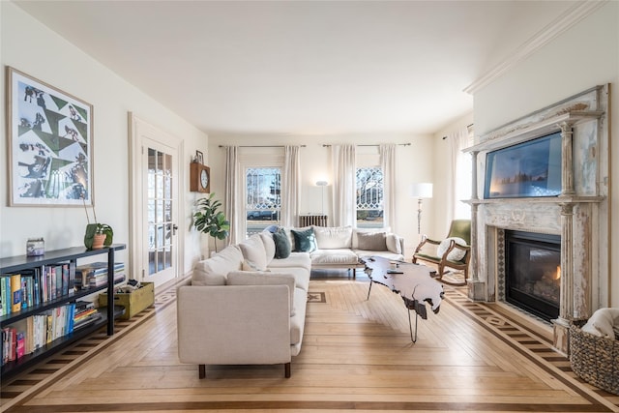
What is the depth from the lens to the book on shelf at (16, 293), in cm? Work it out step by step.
Edges: (15, 274), (16, 312)
Physical span parallel to the image plane: about 26.1 cm
Span in the image = sqrt((16 - 15)^2 + (312 - 274)^2) = 38 px
Focal length: about 290 px
Distance from the camera = focal length * physical span / span in the image = 290 * 26.1 / 38 = 199.2 cm
